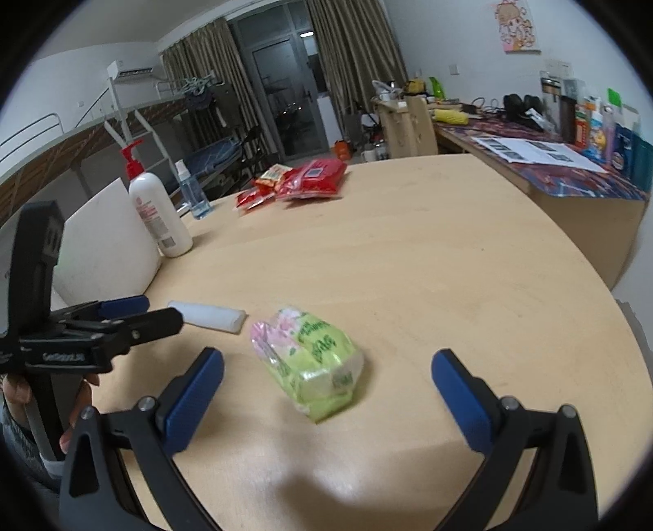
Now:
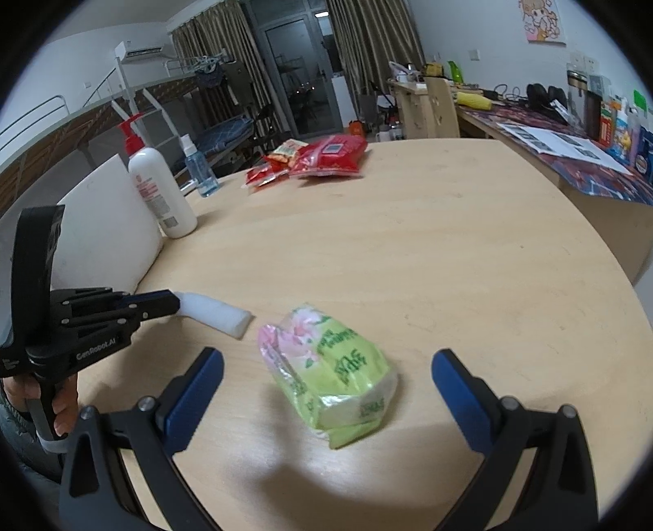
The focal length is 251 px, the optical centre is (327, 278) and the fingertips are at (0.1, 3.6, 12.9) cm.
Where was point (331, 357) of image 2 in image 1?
[308, 342]
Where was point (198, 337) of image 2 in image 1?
[198, 341]
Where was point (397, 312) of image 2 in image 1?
[367, 310]
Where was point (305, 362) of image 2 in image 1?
[289, 351]
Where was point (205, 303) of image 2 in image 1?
[203, 309]
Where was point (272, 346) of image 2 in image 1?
[261, 339]
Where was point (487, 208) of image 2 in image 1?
[452, 218]
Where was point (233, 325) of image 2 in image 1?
[229, 323]
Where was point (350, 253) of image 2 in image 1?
[328, 264]
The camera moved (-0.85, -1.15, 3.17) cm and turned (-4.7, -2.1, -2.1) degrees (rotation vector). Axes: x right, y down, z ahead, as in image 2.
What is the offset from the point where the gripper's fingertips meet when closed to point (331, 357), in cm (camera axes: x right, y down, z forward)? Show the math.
Same point in image 1: (308, 342)
Lens distortion: small
Corrected for the turn = (308, 342) rotated by (4.7, 2.1, 2.1) degrees = (316, 320)
Parallax in y = 320 - 357 = -37 px
Pixels from centre = 320 - 278 = 42 px
Depth = (focal length * move down - pixels from centre * move ahead) / parallax = (251 * (-1.15) - 42 * 3.17) / (-37) = (-288.65 - 133.14) / (-37) = -421.79 / (-37) = 11.4 cm
Right of the camera = (x - centre x) * depth / focal length = (331 - 327) * 11.4 / 251 = 0.2 cm
Down from the camera = (y - centre y) * depth / focal length = (357 - 278) * 11.4 / 251 = 3.6 cm
Offset = (right, down, depth) - fingertips = (0.2, 3.6, 11.4) - (0.1, 3.6, 12.9) = (0.1, 0.0, -1.5) cm
Between the fingers? yes
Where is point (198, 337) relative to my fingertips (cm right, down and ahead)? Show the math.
Same point in image 1: (198, 341)
Lens distortion: noticeable, but triangulation still works here
Corrected for the turn = (198, 341) rotated by (4.7, 2.1, 2.1) degrees = (210, 314)
Parallax in y = 314 - 337 = -23 px
Pixels from centre = 314 - 278 = 36 px
Depth = (focal length * move down - pixels from centre * move ahead) / parallax = (251 * (-1.15) - 36 * 3.17) / (-23) = (-288.65 - 114.12) / (-23) = -402.77 / (-23) = 17.5 cm
Right of the camera ≈ -10.2 cm
Down from the camera ≈ 4.7 cm
Offset = (right, down, depth) - fingertips = (-10.2, 4.7, 17.5) - (0.1, 3.6, 12.9) = (-10.3, 1.1, 4.6) cm
Between the fingers? no
